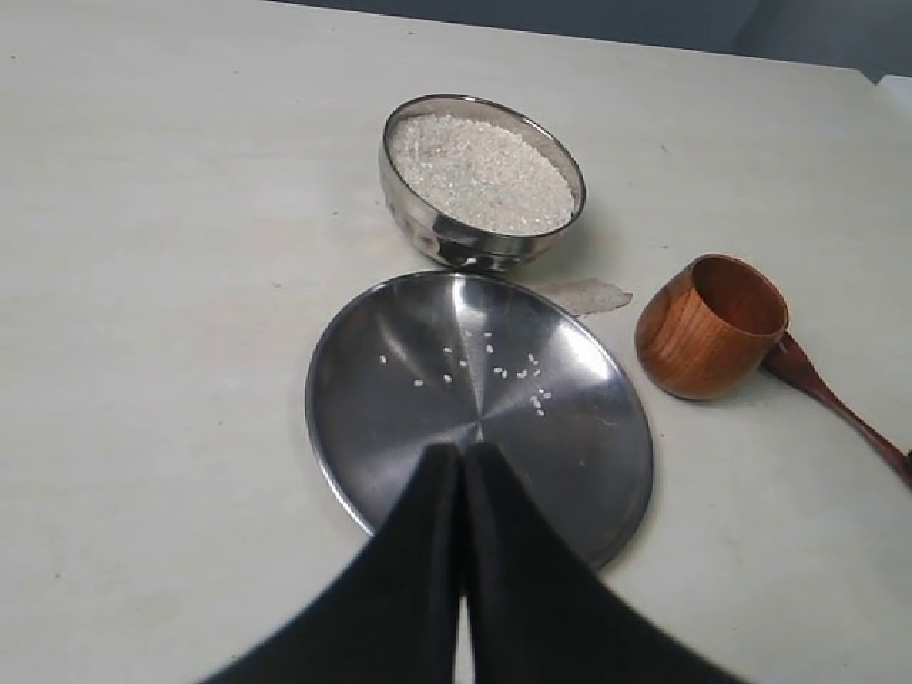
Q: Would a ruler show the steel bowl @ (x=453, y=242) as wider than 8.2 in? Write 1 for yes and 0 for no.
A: 0
